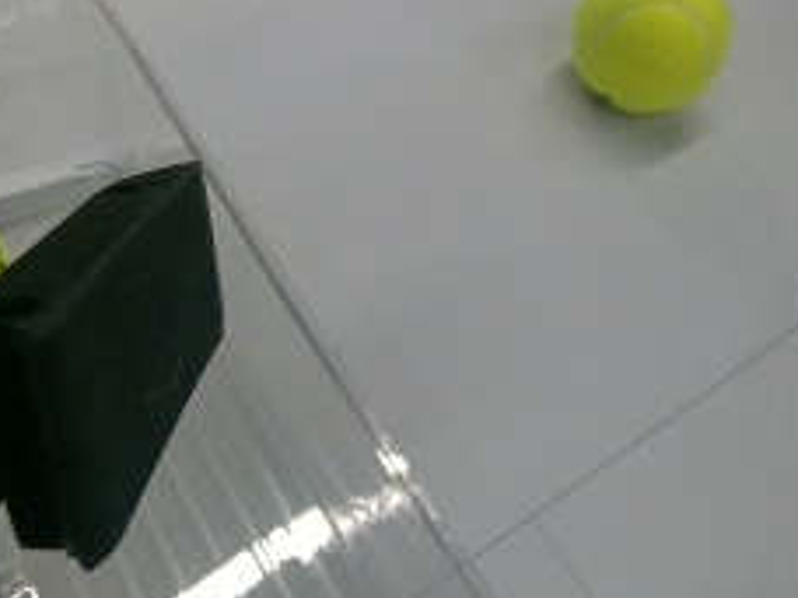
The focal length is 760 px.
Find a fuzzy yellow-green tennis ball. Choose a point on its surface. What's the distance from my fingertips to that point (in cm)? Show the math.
Where the fingertips would meet: at (506, 240), depth ~ 10.8 cm
Fuzzy yellow-green tennis ball: at (656, 12), depth ~ 29.5 cm
Forward = object depth - fingertip depth = 29.5 - 10.8 = 18.7 cm
Right of the fingertips ~ 6.7 cm
Down from the fingertips ~ -9.7 cm
Straight-line distance = sqrt(forward**2 + right**2 + down**2) = sqrt(18.7**2 + 6.7**2 + (-9.7)**2) = 22.1 cm
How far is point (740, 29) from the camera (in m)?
0.400
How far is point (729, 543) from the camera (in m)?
0.230
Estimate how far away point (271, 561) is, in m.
0.200
